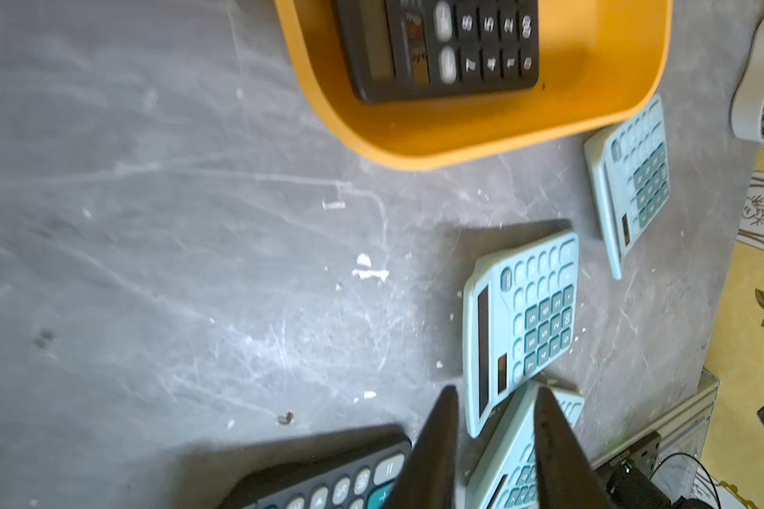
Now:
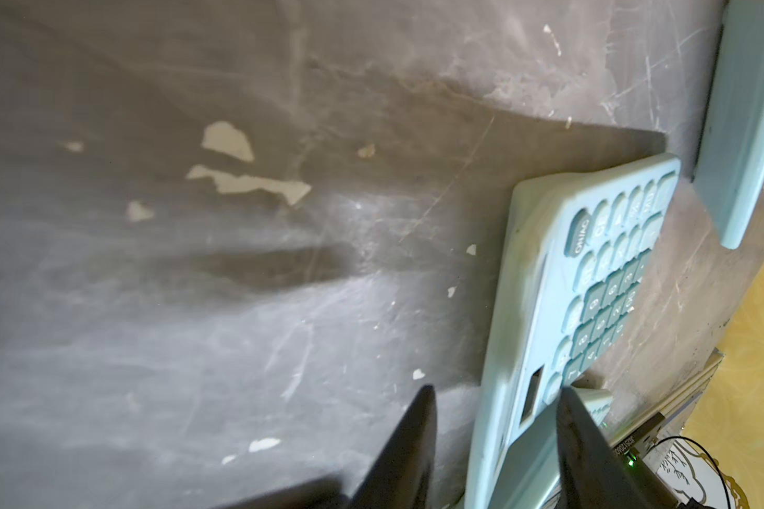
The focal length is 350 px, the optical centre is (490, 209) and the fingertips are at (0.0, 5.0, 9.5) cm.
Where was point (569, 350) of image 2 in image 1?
[523, 347]
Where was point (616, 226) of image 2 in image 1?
[533, 274]
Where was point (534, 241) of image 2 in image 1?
[474, 285]
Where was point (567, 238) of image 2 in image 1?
[500, 282]
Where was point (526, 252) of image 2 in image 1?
[471, 291]
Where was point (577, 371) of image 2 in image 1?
[536, 365]
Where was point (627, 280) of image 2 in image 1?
[557, 305]
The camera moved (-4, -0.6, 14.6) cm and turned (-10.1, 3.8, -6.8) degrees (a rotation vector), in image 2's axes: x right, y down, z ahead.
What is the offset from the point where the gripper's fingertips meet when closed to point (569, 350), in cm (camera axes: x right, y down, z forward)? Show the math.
Match in image 1: (523, 347)
Lens distortion: small
Without the rotation = (523, 347) rotated by (10.1, -3.8, 6.8) degrees = (486, 281)
Parallax in x = 486 - 569 = -83 px
Pixels from centre = 486 - 490 = -4 px
Depth = (focal length × move right - pixels from centre × move ahead) / parallax = (350 × (-4) - (-4) × 14.6) / (-83) = (-1400 - (-58.4)) / (-83) = -1341.6 / (-83) = 16.2 cm
Right of the camera ≈ 3.6 cm
Down from the camera ≈ 6.1 cm
Offset = (right, down, depth) - fingertips = (3.6, 6.1, 16.2) - (0.0, 5.0, 9.5) = (3.6, 1.1, 6.7) cm
Between the fingers? no
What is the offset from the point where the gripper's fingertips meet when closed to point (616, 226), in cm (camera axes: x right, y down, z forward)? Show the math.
Match in image 1: (533, 274)
Lens distortion: small
Without the rotation = (533, 274) rotated by (10.1, -3.8, 6.8) degrees = (505, 215)
Parallax in x = 505 - 616 = -111 px
Pixels from centre = 505 - 490 = 15 px
Depth = (focal length × move right - pixels from centre × move ahead) / parallax = (350 × (-4) - 15 × 14.6) / (-111) = (-1400 - 219) / (-111) = -1619 / (-111) = 14.6 cm
Right of the camera = (x - centre x) × depth / focal length = (616 - 490) × 14.6 / 350 = 5.3 cm
Down from the camera = (y - centre y) × depth / focal length = (226 - 209) × 14.6 / 350 = 0.7 cm
Offset = (right, down, depth) - fingertips = (5.3, 0.7, 14.6) - (0.0, 5.0, 9.5) = (5.3, -4.3, 5.1) cm
Between the fingers? no
